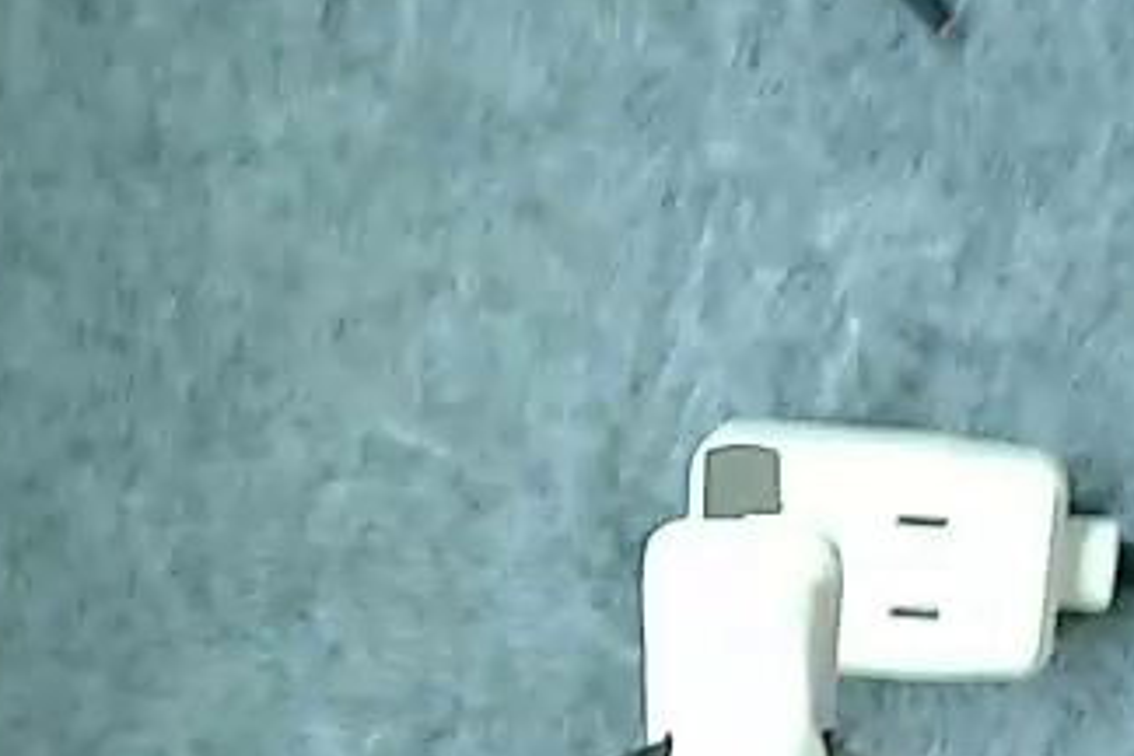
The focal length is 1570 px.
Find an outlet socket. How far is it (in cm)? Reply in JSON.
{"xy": [929, 558], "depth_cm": 20.4}
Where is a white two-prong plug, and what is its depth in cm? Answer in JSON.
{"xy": [736, 694], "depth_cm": 12.4}
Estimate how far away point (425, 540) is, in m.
0.242
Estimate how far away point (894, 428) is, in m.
0.221
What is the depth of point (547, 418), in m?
0.233
